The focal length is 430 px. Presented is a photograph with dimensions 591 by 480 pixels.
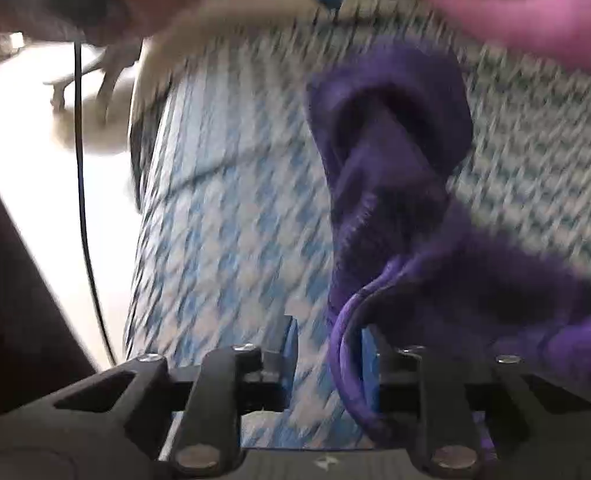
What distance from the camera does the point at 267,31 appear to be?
40.3 cm

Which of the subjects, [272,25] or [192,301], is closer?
[192,301]

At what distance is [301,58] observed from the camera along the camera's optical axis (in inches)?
14.48

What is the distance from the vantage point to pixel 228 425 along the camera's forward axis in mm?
68

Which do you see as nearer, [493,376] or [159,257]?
[493,376]

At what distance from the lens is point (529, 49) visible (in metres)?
0.328

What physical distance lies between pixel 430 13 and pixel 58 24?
1.299 ft

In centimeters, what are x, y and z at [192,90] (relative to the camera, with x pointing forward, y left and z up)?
(36.7, 9.3, 13.2)

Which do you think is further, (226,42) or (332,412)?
(226,42)

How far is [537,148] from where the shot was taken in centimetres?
27.1

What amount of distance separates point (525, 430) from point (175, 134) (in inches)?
12.64

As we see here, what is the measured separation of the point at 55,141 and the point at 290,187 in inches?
52.88

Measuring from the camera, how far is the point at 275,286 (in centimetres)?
21.0

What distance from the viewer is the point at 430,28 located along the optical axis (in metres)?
0.403

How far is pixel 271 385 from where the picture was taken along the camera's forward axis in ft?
0.301

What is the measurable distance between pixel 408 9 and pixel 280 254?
330mm

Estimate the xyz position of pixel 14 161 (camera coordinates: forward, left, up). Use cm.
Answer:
(126.5, 97.1, 25.9)

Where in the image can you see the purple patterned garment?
[584,287]
